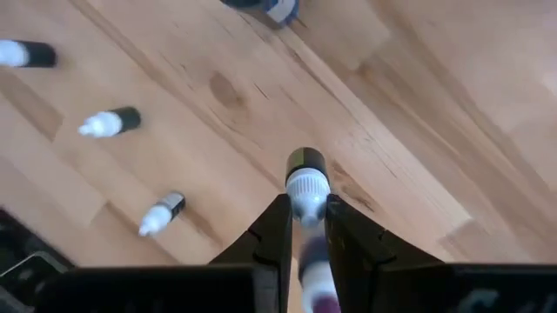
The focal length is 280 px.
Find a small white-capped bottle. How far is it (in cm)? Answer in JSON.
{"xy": [169, 207], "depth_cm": 22.6}
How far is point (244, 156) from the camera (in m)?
0.226
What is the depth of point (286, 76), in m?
0.202
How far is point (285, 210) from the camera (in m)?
0.088
